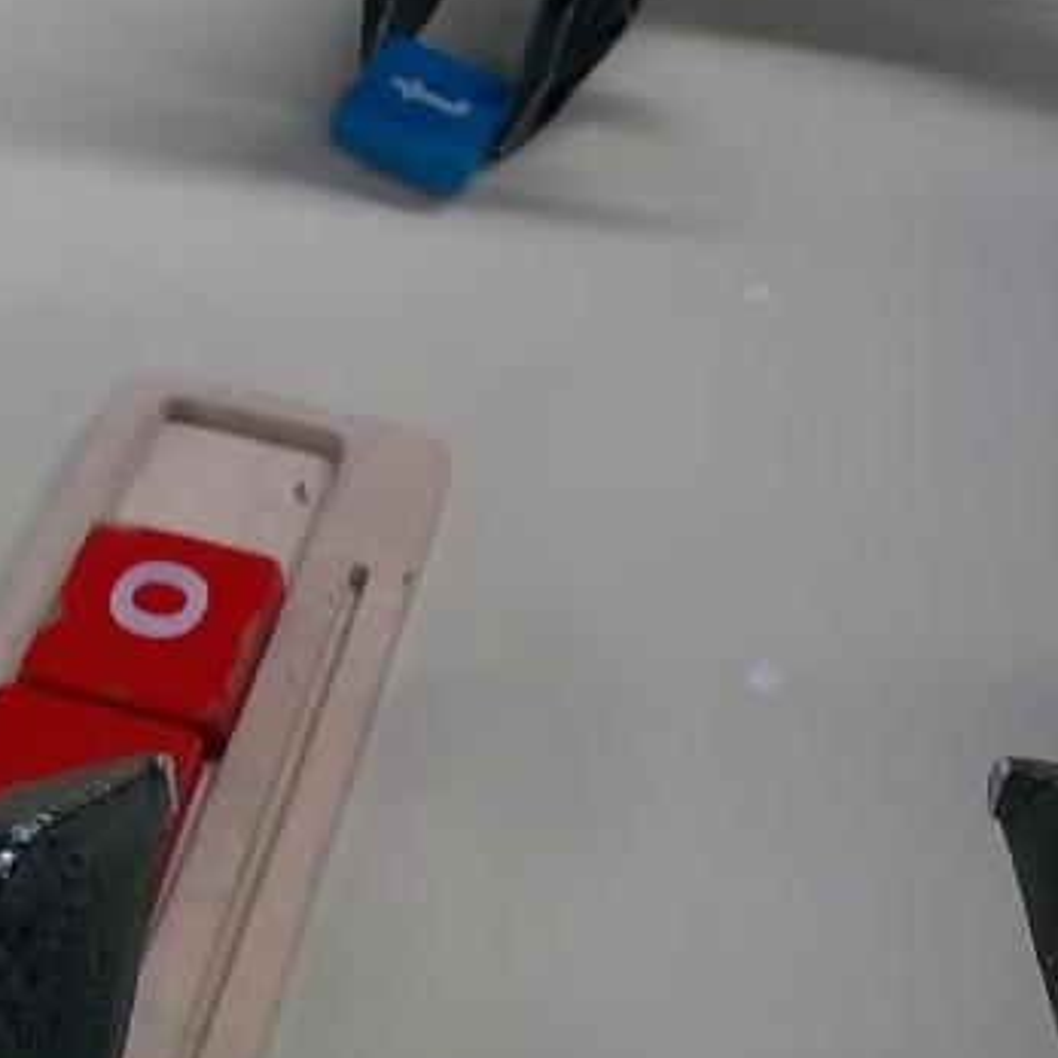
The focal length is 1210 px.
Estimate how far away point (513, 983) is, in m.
0.163
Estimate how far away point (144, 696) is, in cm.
16.9
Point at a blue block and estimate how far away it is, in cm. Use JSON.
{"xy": [419, 114], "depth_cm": 24.4}
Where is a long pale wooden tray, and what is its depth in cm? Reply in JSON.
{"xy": [336, 495], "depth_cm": 20.1}
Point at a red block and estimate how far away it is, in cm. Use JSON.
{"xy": [160, 629], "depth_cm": 17.5}
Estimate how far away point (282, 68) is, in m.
0.263
